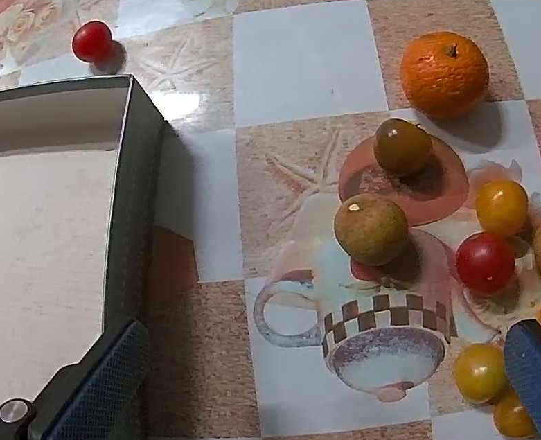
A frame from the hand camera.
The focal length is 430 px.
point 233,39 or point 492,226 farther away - Point 233,39
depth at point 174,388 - 160 millimetres
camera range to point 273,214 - 169 millimetres
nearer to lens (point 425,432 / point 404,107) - Point 425,432
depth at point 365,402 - 149 millimetres
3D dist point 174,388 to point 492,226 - 138 millimetres
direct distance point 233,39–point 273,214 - 88 millimetres
